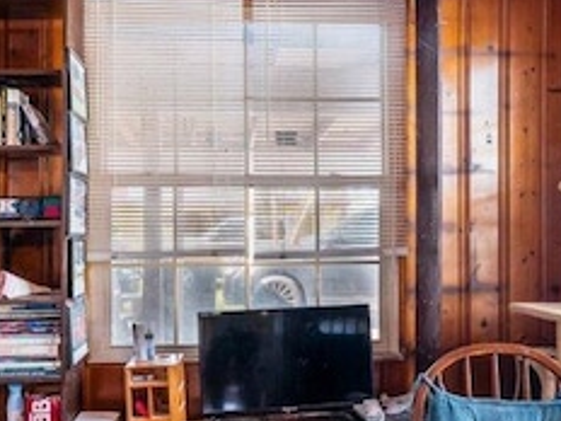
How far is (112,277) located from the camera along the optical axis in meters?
2.93

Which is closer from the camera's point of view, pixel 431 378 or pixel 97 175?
pixel 431 378

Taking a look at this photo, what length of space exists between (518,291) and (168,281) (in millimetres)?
1670

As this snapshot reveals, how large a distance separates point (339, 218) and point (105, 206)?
1090mm

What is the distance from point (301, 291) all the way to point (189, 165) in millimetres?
784

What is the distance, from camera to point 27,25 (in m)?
2.90

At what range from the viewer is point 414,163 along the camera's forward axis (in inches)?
118

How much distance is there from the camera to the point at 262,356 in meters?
2.67

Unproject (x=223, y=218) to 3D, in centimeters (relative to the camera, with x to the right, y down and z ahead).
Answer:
(-26, 5, 297)

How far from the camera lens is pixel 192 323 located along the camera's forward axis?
2.95 m

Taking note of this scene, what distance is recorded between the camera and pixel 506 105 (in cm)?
305

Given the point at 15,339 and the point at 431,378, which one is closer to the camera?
the point at 431,378

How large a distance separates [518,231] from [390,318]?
74cm

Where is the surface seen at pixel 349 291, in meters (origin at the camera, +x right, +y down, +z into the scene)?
(0.33, 0.39, 3.01)

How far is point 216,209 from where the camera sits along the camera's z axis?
2.97 meters

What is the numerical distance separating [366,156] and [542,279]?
40.8 inches

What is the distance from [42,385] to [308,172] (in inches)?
58.6

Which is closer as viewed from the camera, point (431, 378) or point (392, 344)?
point (431, 378)

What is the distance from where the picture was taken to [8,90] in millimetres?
2607

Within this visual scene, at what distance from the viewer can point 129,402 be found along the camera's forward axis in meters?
2.53

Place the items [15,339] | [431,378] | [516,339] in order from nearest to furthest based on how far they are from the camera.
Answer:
[431,378] → [15,339] → [516,339]

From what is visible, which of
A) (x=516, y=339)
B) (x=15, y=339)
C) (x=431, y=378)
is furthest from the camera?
(x=516, y=339)

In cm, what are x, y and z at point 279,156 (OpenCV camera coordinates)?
(0, -25, 299)
